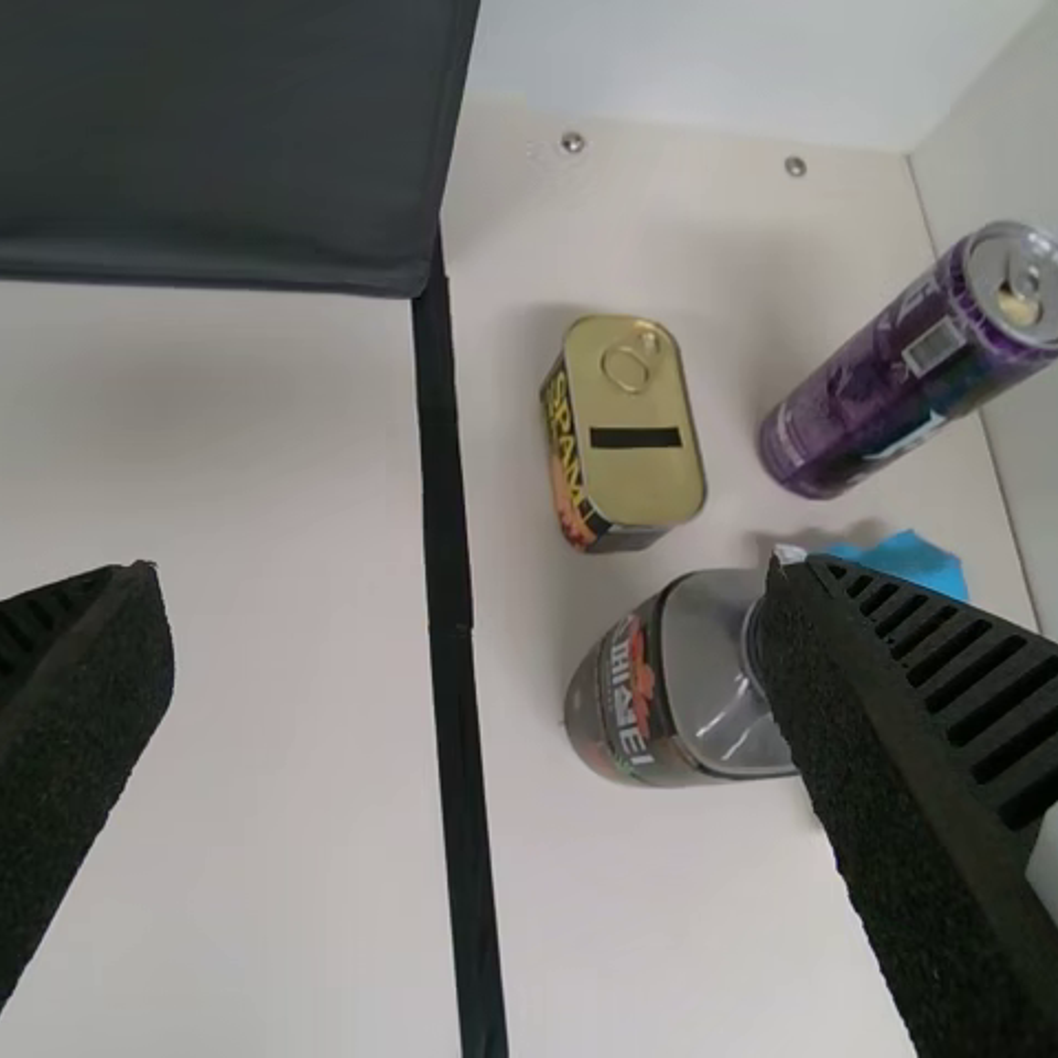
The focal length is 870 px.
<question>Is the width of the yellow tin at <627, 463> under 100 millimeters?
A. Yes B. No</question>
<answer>A</answer>
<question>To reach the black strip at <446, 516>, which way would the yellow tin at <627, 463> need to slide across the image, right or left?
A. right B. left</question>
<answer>B</answer>
